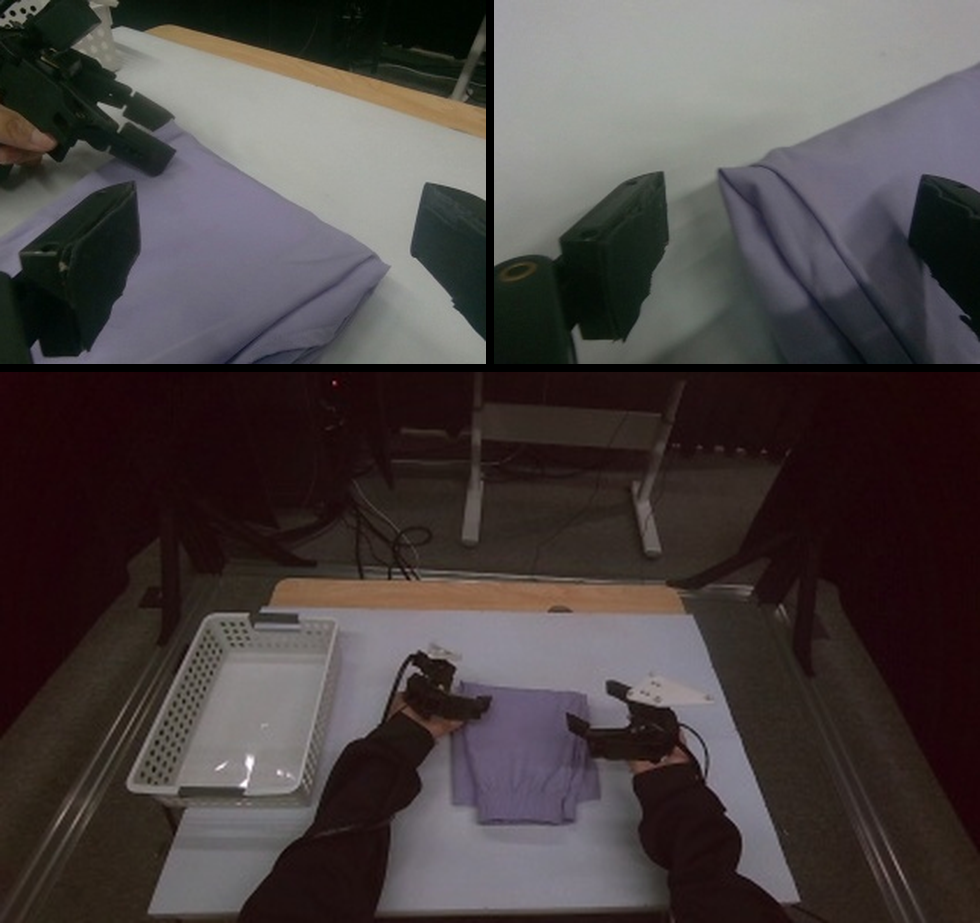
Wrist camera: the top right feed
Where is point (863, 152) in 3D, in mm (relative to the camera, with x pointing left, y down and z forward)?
(-50, -12, 126)

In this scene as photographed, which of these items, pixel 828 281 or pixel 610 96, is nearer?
pixel 828 281

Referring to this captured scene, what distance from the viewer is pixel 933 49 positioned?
0.630 ft

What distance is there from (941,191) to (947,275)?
2.2cm

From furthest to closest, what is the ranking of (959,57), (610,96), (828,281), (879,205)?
(959,57) > (610,96) > (879,205) > (828,281)

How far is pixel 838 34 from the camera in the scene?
0.182 m

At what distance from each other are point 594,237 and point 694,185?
0.063 m

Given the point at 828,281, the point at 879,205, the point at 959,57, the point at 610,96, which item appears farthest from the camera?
the point at 959,57

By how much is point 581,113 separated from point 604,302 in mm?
91

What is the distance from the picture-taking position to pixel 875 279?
0.094 m

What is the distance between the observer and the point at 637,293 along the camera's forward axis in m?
0.074

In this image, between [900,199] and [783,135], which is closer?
[900,199]

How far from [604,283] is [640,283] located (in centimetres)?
1.5

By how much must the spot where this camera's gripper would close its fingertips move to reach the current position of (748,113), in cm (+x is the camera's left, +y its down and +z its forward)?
(1.2, -3.8, 3.2)

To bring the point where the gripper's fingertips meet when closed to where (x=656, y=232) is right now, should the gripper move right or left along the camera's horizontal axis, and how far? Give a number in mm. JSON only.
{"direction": "left", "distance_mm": 38}

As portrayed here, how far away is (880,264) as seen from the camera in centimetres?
9.6

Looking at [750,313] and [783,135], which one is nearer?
[750,313]

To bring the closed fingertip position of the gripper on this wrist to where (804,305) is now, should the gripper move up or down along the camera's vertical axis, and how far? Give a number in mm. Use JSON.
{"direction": "down", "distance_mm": 26}

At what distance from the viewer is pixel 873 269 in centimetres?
9.5

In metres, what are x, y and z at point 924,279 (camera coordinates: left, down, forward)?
(-0.058, 0.030, 0.097)

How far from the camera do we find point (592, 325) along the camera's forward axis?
0.065 m

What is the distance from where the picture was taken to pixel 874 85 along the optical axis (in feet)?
0.549

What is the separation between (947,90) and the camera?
16.1 centimetres

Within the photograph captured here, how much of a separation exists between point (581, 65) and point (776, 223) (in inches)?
4.33

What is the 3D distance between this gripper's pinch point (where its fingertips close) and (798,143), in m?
0.035

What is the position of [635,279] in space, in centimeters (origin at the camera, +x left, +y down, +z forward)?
(2.2, 2.1, 7.4)

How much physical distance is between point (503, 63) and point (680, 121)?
7.2 cm
